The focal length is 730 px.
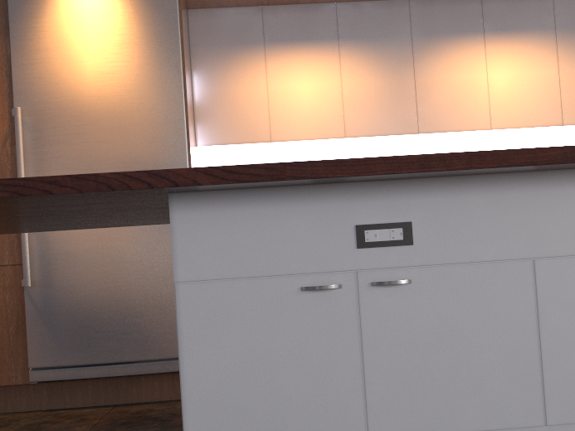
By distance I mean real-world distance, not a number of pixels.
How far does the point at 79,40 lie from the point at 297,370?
281 centimetres

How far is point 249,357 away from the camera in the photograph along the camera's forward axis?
80.7 inches

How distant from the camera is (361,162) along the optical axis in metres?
2.00

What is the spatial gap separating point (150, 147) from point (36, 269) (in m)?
0.92

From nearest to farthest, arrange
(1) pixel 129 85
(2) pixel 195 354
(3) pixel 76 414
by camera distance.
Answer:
(2) pixel 195 354 < (3) pixel 76 414 < (1) pixel 129 85

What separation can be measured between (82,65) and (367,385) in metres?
2.83

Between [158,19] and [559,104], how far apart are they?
266 cm

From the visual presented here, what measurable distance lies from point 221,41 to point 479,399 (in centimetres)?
337

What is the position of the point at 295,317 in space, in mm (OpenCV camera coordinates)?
(24, 288, 2066)

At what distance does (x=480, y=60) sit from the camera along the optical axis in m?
4.93

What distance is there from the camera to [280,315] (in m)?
2.06

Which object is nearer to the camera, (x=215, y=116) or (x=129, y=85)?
(x=129, y=85)

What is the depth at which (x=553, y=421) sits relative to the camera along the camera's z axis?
208 centimetres

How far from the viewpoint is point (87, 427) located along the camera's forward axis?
3475 mm

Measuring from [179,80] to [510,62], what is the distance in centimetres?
223

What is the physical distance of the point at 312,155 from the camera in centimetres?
505

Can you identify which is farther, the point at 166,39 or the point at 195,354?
the point at 166,39

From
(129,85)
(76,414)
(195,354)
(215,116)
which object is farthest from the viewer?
(215,116)

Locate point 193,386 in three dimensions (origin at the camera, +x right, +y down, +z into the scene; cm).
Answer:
(-26, 48, 203)

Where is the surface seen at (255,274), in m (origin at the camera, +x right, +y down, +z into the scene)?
(-0.09, 0.17, 2.07)

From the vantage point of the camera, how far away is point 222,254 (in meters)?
2.07

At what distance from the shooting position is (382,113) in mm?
4860
